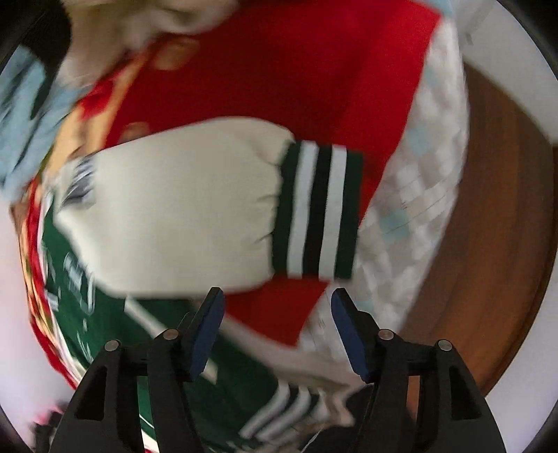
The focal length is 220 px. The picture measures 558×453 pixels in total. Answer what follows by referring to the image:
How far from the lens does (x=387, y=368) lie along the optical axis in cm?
5.0

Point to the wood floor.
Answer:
[488,227]

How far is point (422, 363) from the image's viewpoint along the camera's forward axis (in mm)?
53
